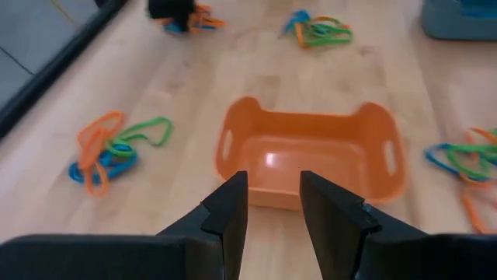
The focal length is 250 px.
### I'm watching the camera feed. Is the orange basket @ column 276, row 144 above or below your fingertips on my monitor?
above

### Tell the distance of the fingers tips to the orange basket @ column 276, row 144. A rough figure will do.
~7 inches

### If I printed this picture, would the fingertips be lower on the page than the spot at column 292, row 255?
no

